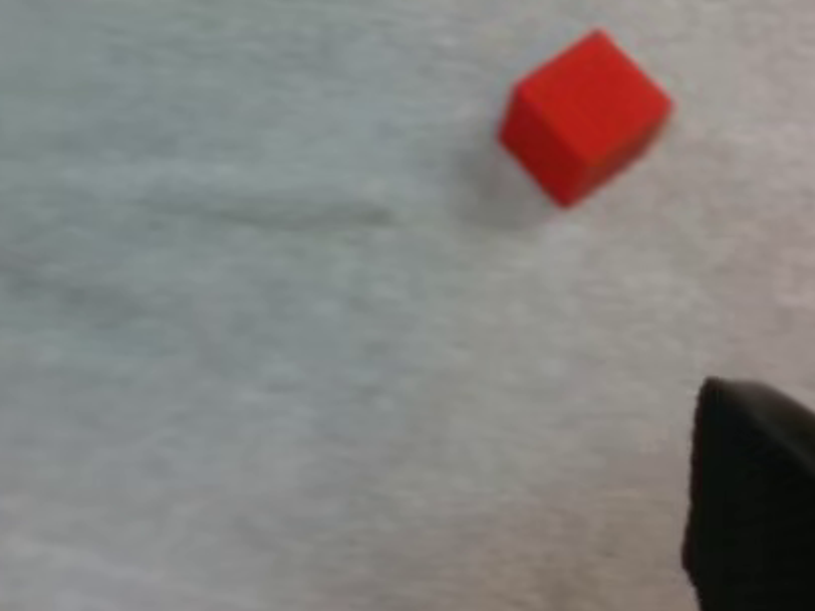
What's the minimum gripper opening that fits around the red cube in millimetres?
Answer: The red cube: about 52 mm.
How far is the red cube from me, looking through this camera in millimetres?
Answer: Roughly 424 mm from the viewpoint.
